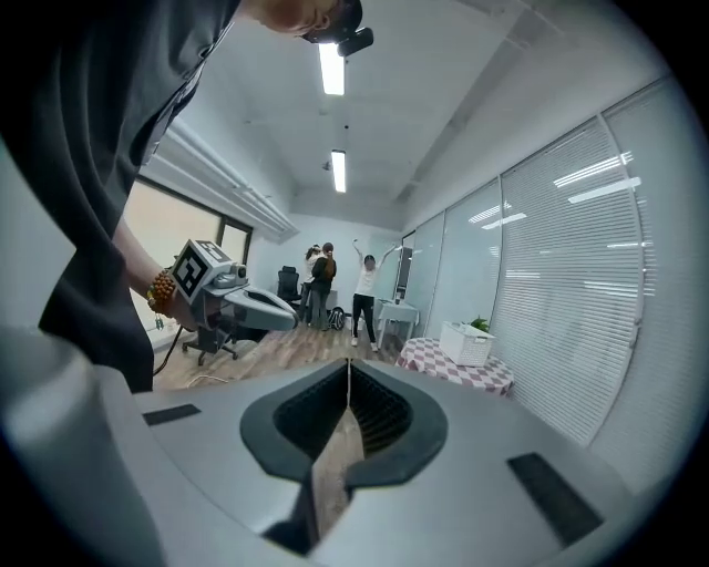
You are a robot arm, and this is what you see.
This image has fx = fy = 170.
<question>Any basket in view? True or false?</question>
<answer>True.</answer>
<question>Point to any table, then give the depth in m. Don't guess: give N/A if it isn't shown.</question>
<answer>(460, 374), 0.8 meters</answer>
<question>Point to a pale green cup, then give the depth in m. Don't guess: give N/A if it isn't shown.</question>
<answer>N/A</answer>
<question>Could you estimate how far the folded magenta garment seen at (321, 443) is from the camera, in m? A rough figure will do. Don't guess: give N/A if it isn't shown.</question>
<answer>N/A</answer>
